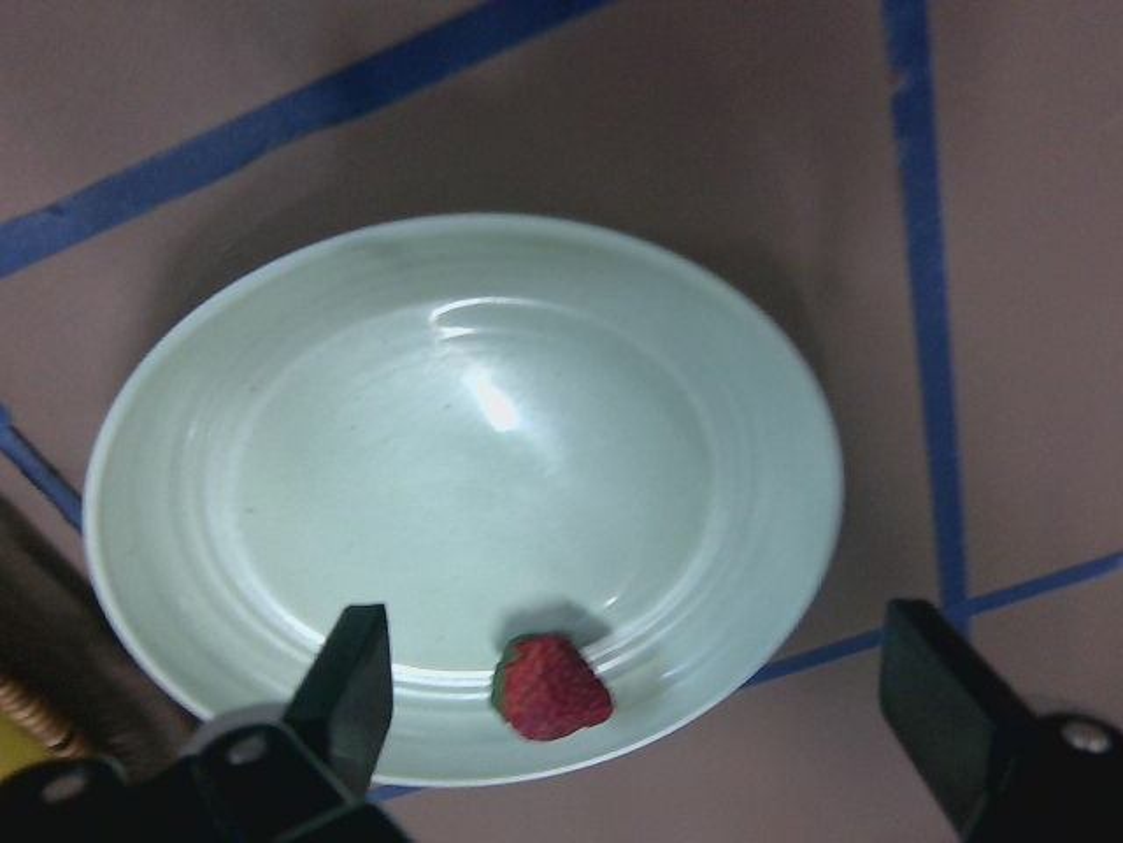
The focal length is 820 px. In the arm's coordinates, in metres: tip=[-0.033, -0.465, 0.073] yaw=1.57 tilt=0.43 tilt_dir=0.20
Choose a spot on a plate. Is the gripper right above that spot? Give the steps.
Plate: at (493, 425)
Spot straight below the gripper: (594, 397)
Gap right in the picture ≈ -0.028 m
Gap up in the picture ≈ -0.007 m
Picture right, in the arm's axes = (cos(yaw), sin(yaw)) = (cos(1.57), sin(1.57)) = (0.001, 1.000)
Picture up, in the arm's axes = (-sin(yaw), cos(yaw)) = (-1.000, 0.001)
Move = gap right × picture right + gap up × picture up = -0.028 × (0.001, 1.000) + (-0.007) × (-1.000, 0.001) = (0.007, -0.028) m
Target = tip + move = (-0.033, -0.465) + (0.007, -0.028) = (-0.026, -0.493) m
Length of the move = √(0.007² + (-0.028)²) = 0.029 m
Lined up (within 0.02 m)? 0.029 ≥ 0.02, so no
